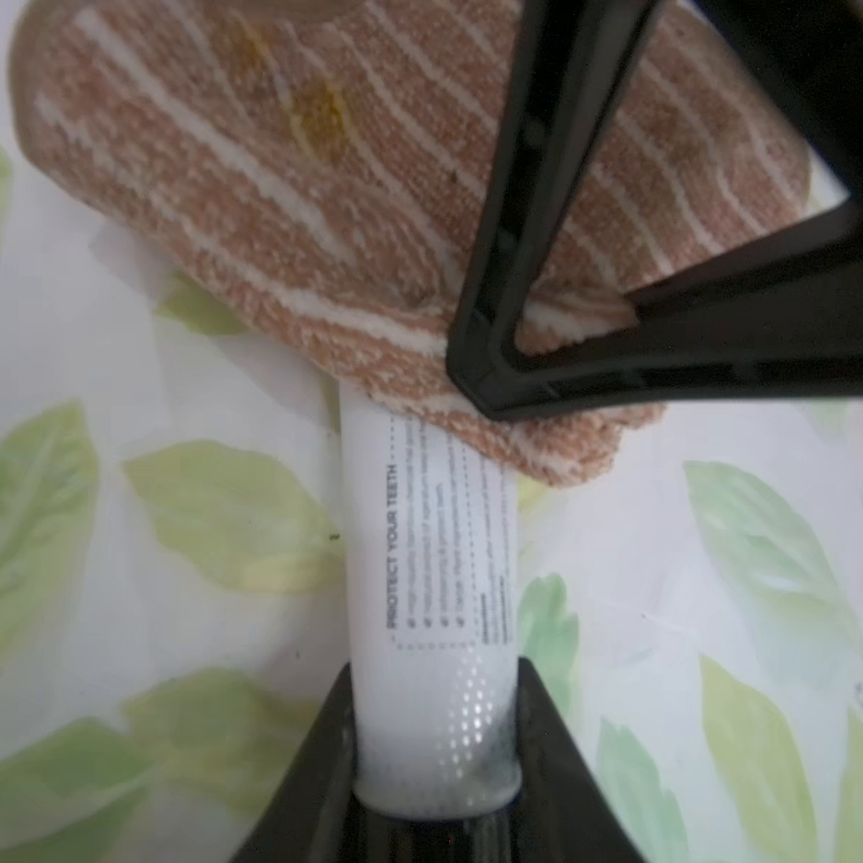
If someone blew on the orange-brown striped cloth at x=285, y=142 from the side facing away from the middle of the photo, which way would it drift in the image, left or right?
right
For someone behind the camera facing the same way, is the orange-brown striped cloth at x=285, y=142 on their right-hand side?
no
